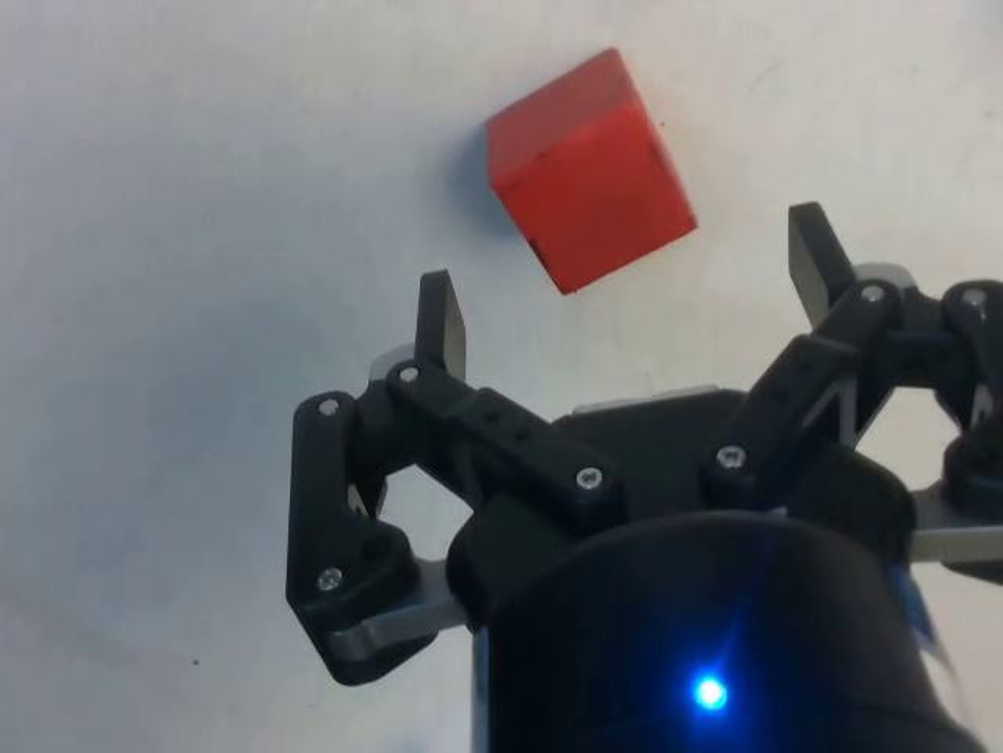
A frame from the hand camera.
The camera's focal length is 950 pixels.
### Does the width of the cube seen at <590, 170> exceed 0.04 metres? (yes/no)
Yes.

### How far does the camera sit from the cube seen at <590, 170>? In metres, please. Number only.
0.288

